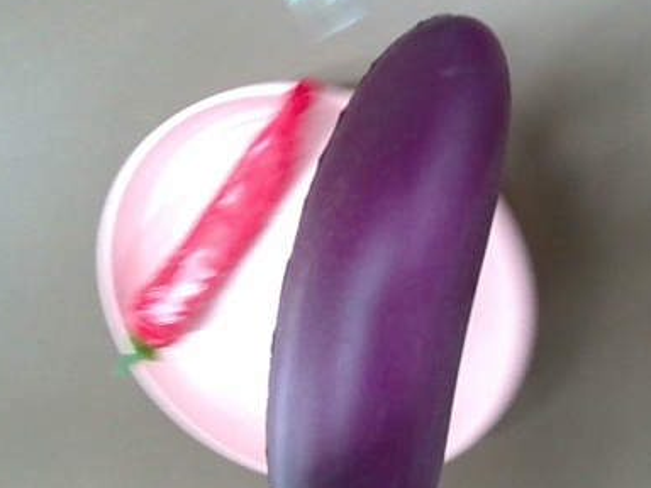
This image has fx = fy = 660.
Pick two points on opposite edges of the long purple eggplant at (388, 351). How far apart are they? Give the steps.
Actual size ≈ 3.6 cm
Opposite edges: (276, 331), (458, 364)
Size in the image = √((458 - 276)² + (364 - 331)²) = 185 px
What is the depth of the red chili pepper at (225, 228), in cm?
28.9
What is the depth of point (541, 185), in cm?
27.9
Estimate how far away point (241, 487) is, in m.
0.38
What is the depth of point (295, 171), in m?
0.28
